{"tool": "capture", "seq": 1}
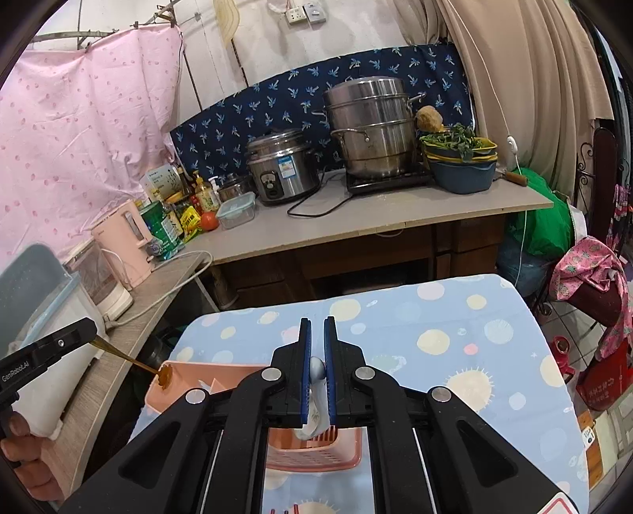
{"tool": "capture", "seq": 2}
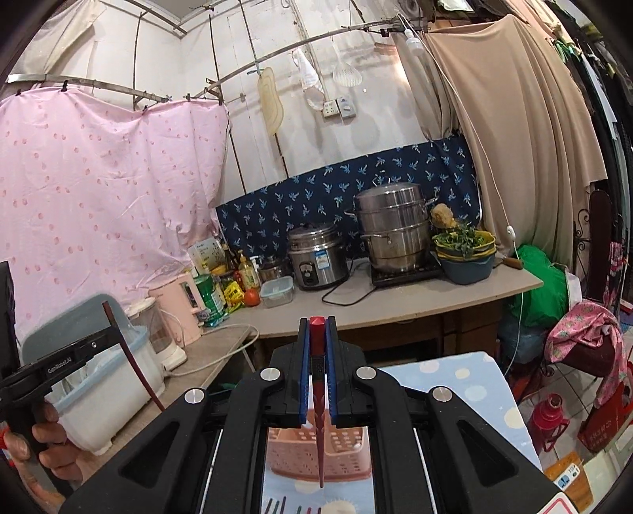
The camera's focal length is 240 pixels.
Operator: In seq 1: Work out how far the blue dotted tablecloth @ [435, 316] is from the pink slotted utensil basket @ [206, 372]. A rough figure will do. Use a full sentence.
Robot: Taking depth into account, the blue dotted tablecloth @ [435, 316] and the pink slotted utensil basket @ [206, 372] are 0.32 m apart.
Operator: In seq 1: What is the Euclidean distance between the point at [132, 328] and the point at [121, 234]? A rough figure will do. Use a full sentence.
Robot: The direct distance between the point at [132, 328] and the point at [121, 234] works out to 0.32 m.
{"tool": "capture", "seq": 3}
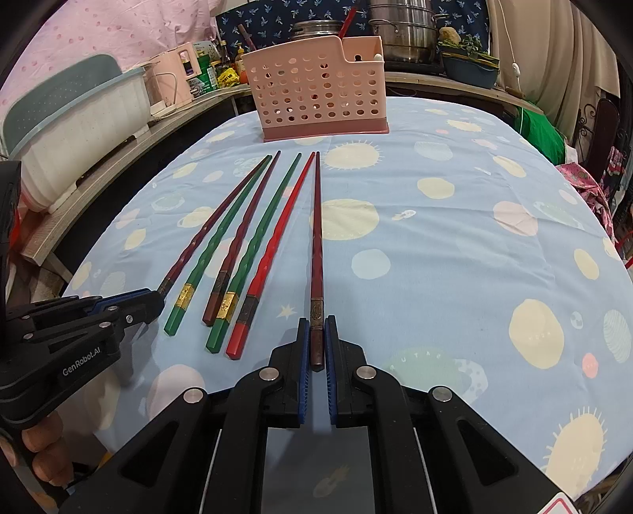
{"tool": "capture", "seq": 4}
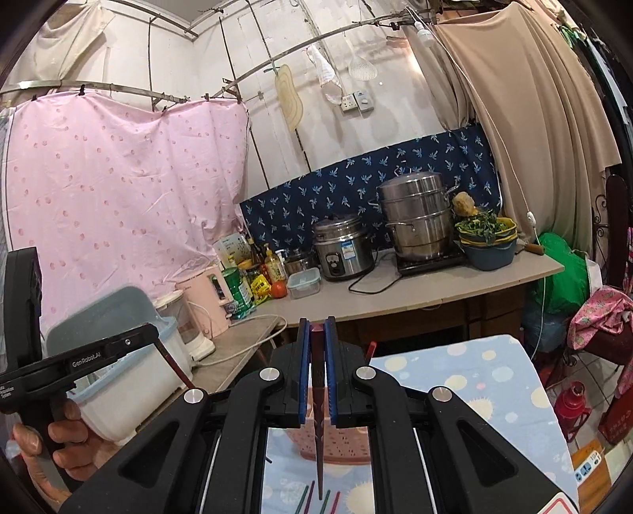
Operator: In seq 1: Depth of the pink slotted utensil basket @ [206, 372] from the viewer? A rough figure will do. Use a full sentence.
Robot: Along the camera's viewing axis, the pink slotted utensil basket @ [206, 372] is 0.21 m out.
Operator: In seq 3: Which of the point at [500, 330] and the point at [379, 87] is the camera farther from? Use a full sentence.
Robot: Comparing the point at [500, 330] with the point at [379, 87], the object at greater depth is the point at [379, 87].
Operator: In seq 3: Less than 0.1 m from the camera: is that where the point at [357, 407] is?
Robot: Yes
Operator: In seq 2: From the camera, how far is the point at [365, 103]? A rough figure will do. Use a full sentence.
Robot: The point at [365, 103] appears at a camera distance of 1.13 m.
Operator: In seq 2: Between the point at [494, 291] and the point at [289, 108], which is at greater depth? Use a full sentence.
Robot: Looking at the point at [494, 291] and the point at [289, 108], the one further back is the point at [289, 108].
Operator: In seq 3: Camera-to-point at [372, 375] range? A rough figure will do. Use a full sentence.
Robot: Relative to the camera, the point at [372, 375] sits at a depth of 0.07 m.
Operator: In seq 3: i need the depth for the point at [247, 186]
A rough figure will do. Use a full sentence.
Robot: Measured from the camera, the point at [247, 186] is 0.24 m away.
